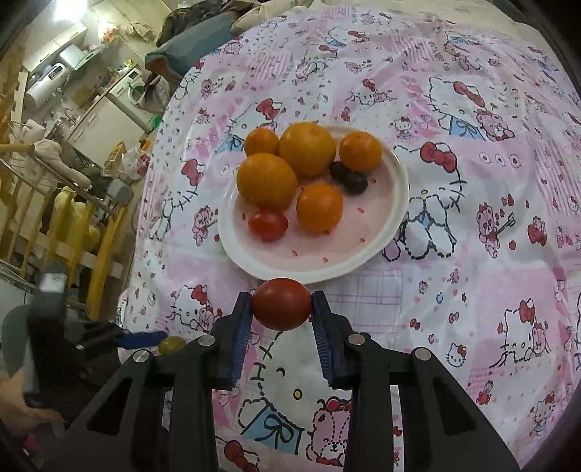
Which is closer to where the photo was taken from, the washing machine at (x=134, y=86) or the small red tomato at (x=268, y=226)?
The small red tomato sits closer.

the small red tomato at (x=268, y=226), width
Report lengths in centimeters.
4.0cm, roughly.

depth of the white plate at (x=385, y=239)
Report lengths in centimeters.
Its depth is about 15.9cm.

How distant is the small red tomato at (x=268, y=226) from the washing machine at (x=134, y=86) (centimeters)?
My estimate is 283.1cm.

